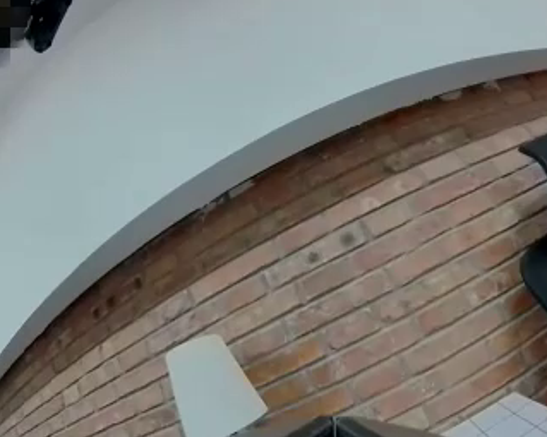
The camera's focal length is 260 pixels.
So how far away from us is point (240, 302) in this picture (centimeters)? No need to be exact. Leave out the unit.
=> 57
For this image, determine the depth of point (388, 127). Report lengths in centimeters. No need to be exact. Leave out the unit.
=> 62
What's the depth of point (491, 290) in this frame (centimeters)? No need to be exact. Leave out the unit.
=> 40
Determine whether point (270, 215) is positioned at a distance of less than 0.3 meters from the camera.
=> no
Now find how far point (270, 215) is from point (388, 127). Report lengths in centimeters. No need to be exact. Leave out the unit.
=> 37
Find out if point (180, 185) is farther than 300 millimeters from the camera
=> yes
